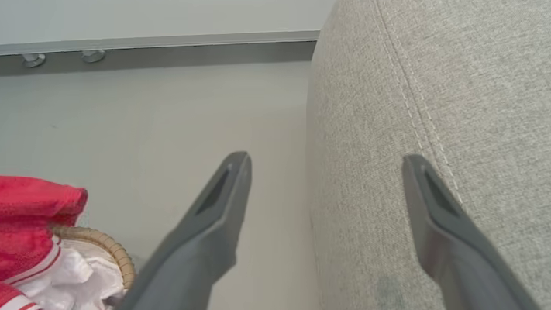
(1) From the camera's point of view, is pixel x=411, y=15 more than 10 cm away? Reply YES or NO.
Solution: YES
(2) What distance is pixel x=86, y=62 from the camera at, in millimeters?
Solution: Its depth is about 732 mm.
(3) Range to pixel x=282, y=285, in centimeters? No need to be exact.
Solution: That's 47 cm.
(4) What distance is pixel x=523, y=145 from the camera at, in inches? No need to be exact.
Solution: About 6 in.
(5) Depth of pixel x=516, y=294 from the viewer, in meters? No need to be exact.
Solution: Maybe 0.06 m.
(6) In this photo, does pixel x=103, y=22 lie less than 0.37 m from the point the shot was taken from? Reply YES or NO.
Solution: NO
